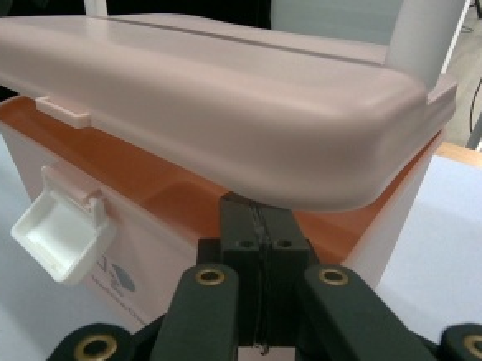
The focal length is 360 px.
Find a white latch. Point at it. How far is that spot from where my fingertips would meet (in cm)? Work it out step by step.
Where the fingertips would meet: pixel (247, 218), depth ≈ 11.2 cm
White latch: pixel (63, 229), depth ≈ 15.8 cm
Forward = object depth − fingertip depth = 15.8 − 11.2 = 4.6 cm
Right of the fingertips ≈ -7.7 cm
Down from the fingertips ≈ 0.8 cm
Total distance = √(forward² + right² + down²) = √(4.6² + (-7.7)² + 0.8²) = 9.0 cm
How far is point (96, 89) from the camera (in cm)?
10.4
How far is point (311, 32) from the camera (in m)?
1.665
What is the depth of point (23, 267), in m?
0.281
